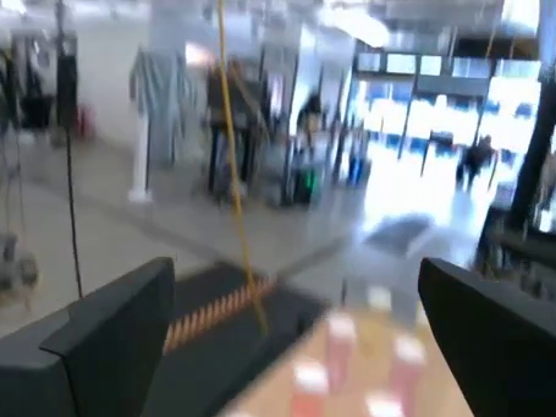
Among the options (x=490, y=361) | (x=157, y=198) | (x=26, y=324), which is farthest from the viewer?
(x=157, y=198)

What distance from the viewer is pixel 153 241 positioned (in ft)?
10.678

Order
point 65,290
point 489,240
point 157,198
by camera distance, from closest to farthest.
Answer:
1. point 489,240
2. point 65,290
3. point 157,198

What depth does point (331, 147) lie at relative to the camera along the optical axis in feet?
17.466

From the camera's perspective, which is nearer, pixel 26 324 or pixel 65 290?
pixel 26 324

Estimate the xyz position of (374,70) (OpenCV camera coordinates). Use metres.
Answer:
(1.204, -1.735, 5.037)

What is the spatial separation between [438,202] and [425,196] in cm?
18.2

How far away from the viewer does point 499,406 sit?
7.8 centimetres

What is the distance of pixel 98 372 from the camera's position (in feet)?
0.218

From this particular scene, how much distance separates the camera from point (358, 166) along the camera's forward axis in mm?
5387

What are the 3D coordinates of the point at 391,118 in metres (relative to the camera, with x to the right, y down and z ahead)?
(1.457, -1.167, 5.187)

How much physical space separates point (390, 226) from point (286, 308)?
2.423 m

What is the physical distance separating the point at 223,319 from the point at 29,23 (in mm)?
4933

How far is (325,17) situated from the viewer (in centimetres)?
487.3

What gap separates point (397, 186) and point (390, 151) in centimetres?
48.6

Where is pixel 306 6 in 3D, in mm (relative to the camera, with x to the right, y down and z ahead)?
(336, -2457, 4838)

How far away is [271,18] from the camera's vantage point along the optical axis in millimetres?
4869

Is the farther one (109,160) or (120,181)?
(109,160)

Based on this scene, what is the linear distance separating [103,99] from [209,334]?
4.630 meters

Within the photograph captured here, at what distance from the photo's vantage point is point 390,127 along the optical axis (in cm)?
521.8

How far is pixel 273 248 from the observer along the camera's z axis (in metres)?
3.442

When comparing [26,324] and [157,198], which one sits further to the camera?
[157,198]

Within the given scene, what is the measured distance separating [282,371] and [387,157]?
17.078 feet
